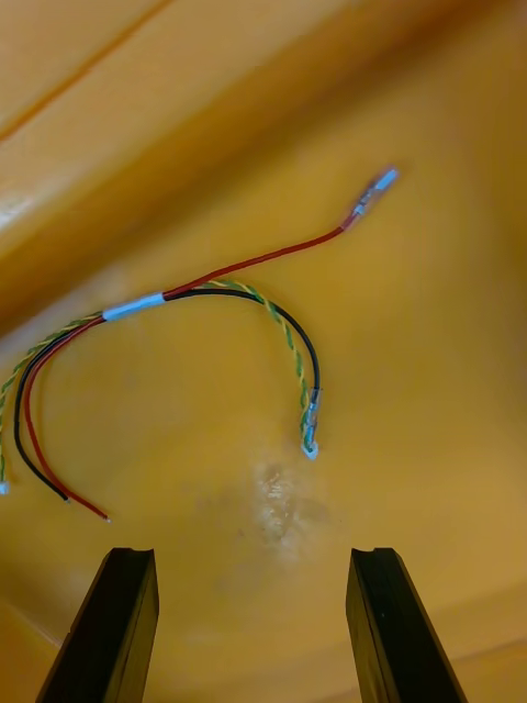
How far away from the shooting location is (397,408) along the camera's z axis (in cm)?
16.7

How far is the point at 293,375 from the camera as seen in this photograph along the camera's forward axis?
16.3 cm

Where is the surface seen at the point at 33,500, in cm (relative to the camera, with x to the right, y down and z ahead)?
(-9.9, 6.7, 19.2)

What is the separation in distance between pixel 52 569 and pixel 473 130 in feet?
0.826

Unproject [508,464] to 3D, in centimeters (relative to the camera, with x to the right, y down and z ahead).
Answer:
(10.4, 4.6, 17.5)

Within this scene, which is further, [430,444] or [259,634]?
[259,634]

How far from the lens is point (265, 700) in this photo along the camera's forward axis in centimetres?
24.7

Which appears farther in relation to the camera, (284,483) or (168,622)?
(168,622)

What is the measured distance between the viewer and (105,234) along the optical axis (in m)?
0.134

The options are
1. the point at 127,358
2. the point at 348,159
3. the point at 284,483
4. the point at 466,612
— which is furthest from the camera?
the point at 466,612

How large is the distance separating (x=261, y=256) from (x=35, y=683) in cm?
24.1

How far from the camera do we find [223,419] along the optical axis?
0.562 feet

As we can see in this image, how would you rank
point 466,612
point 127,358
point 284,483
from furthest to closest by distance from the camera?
1. point 466,612
2. point 284,483
3. point 127,358

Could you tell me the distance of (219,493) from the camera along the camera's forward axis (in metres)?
0.186

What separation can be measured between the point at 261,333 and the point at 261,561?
11.4 centimetres

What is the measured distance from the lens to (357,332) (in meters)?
0.155

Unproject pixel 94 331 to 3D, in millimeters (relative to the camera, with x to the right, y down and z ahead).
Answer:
(-58, -7, 159)

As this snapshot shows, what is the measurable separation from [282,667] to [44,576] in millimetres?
136

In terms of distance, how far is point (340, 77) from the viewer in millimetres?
121

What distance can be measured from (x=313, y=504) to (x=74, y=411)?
10.7 cm

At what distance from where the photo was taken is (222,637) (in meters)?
0.225

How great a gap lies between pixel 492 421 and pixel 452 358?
0.033 m
